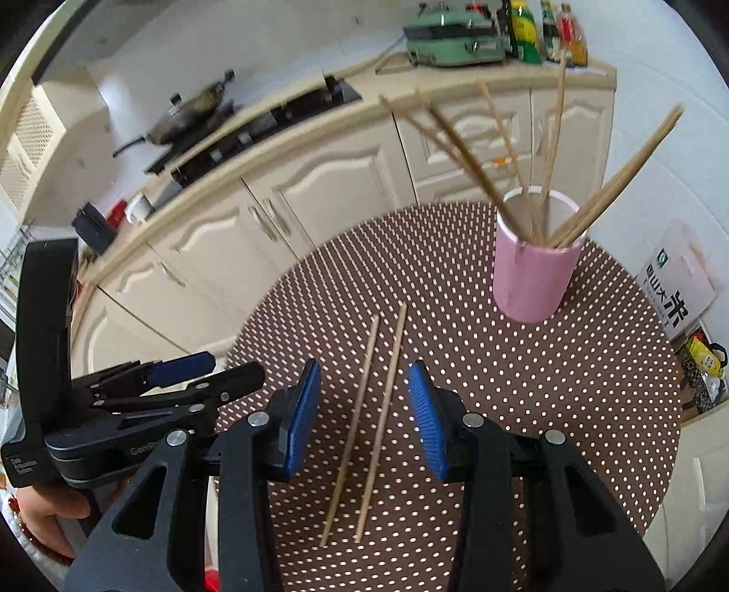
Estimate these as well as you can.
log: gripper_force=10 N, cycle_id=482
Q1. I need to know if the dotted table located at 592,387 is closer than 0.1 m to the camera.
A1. no

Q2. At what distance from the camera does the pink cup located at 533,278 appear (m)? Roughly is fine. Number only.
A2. 0.19

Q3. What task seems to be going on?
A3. Picking up chopsticks, perhaps to put in a cup

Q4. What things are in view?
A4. Chopsticks, pink cup, dotted table, cabinets, pan, bottles, white bag, gripper, part of a hand

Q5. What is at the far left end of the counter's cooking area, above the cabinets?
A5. It is a pan with a lid and a long dark handle.

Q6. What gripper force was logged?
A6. The logged gripper force was 10 N.

